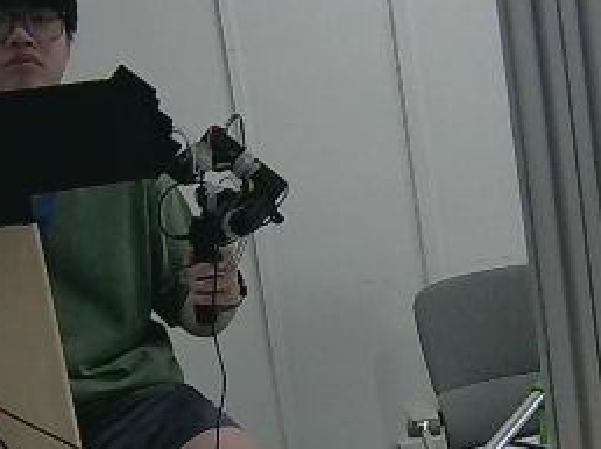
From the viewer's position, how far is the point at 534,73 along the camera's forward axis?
0.70m

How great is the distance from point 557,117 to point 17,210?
0.73 meters

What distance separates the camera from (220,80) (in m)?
2.62

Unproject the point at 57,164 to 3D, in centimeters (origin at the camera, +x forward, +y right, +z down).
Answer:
(124.8, -27.5, -6.7)

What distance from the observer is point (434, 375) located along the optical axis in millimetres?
2384

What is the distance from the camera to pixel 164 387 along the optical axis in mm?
1650

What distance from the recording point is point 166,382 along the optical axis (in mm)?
1674

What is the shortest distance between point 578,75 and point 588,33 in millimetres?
27

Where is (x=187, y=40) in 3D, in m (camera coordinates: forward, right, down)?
(2.605, -0.263, -0.425)

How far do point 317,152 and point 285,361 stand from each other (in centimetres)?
51.9

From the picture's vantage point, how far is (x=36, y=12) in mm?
1682

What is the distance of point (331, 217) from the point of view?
268.2 cm

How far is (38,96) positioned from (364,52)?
5.078 ft

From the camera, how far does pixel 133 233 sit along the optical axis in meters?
1.76

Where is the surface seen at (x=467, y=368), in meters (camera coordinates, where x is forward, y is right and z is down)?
(2.391, 0.372, 0.321)

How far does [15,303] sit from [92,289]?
1.560 feet

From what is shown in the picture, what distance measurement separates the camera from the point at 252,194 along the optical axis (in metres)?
1.35

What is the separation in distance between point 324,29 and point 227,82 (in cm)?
27.2
